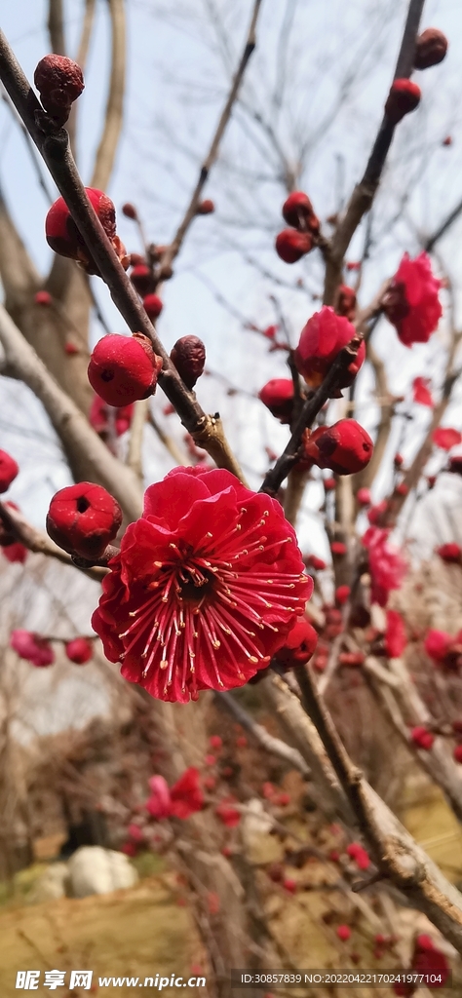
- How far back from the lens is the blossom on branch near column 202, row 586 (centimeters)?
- approximately 10.4 cm
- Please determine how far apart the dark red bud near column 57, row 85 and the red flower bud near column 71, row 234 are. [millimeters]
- approximately 17 mm
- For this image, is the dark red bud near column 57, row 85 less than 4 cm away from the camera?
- nope
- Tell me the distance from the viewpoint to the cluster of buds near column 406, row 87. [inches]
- approximately 5.4 in
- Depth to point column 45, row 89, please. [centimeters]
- approximately 7.4 cm
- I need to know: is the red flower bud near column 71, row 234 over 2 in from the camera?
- yep
